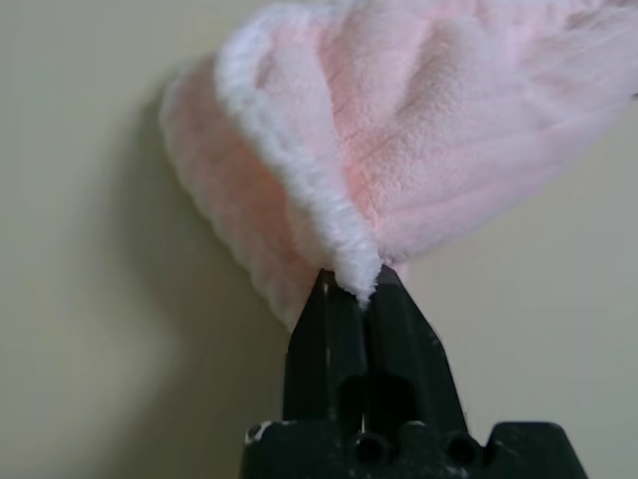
### From the viewpoint of this shot, is the spot at (x=135, y=83) under 33cm away?
Yes.

### From the viewpoint of this shot, is the spot at (x=387, y=324) under 6cm away?
No.

### From the viewpoint of this shot, is the spot at (x=317, y=77) under 26cm away?
Yes.

### From the viewpoint of this shot, is the white stitched edging at (x=302, y=177) under 30cm away?
Yes.

### From the viewpoint of this shot, is the spot at (x=378, y=347) under 4.1cm away?
No.

